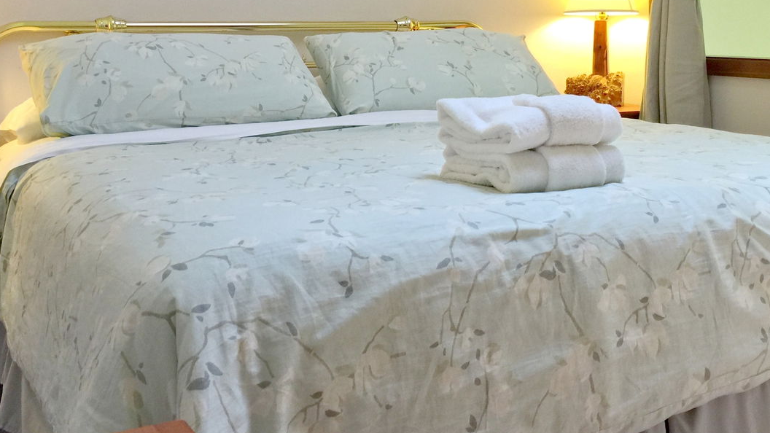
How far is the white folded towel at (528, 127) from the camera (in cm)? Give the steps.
Endpoints: (440, 129), (621, 118)
True size ~ 36.6 cm
Size in pixels = sqrt((621 - 440)**2 + (129 - 118)**2) = 181 px
Focal length ~ 980 px
Depth = focal length * true size / size in pixels = 980 * 36.6 / 181 = 198.2 cm
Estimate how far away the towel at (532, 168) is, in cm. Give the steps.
Endpoints: (441, 169), (624, 168)
True size ~ 37.2 cm
Size in pixels = sqrt((624 - 441)**2 + (169 - 168)**2) = 183 px
Depth = focal length * true size / size in pixels = 980 * 37.2 / 183 = 199.2 cm
